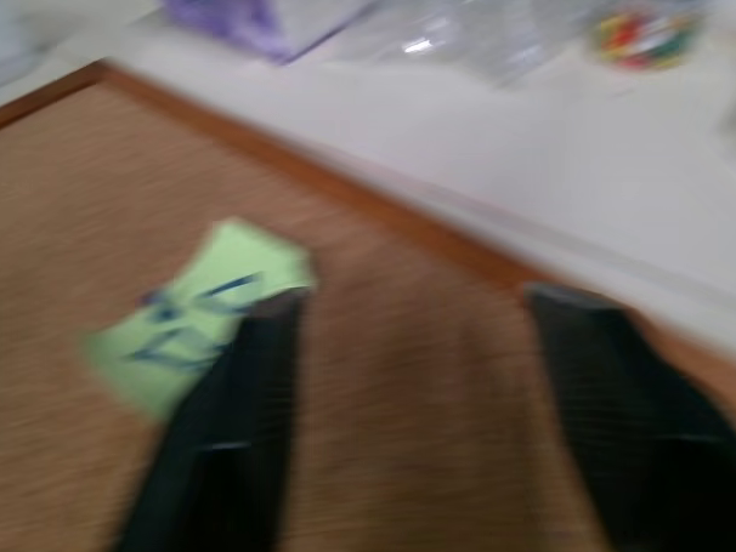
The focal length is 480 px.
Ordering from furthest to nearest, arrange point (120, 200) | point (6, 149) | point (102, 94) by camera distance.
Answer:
point (102, 94) > point (6, 149) > point (120, 200)

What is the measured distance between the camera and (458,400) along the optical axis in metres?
0.146

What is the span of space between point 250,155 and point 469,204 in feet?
0.355

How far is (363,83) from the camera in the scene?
29.2 centimetres

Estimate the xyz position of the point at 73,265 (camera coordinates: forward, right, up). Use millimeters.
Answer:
(193, -121, 5)

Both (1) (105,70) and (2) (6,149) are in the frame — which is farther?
(1) (105,70)

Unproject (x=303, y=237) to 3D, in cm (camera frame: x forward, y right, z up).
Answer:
(19.8, -2.7, 1.6)

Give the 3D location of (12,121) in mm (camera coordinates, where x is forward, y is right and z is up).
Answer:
(263, -199, 86)

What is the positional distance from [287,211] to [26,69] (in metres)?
0.252

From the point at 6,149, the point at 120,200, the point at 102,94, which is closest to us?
the point at 120,200

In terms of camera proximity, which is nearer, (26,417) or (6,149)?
(26,417)

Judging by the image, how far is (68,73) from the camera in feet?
0.948

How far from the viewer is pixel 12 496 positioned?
5.31 inches

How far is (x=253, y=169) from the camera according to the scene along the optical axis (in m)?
0.228

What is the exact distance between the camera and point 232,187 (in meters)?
0.220

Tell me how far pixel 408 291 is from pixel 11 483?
13.8cm

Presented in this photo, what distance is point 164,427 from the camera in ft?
0.215

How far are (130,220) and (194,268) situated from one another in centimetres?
4.6

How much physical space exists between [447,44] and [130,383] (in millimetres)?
260

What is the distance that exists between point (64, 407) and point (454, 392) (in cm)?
12.5

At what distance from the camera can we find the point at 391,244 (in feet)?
0.633

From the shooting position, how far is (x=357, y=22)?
329 mm

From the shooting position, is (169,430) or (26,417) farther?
(26,417)
